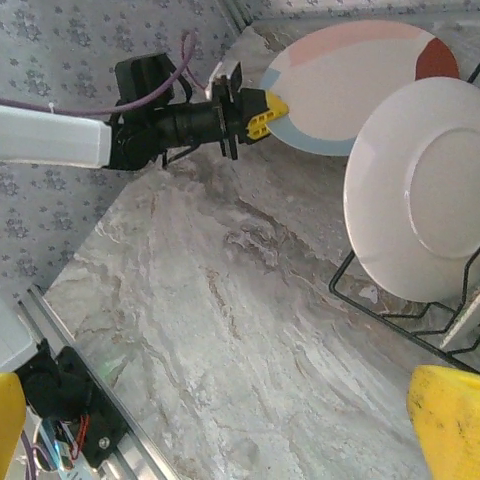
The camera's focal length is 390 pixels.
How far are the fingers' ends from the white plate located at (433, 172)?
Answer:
0.302 m
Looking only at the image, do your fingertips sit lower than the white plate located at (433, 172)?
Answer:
yes
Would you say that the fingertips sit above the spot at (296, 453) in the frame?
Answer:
yes
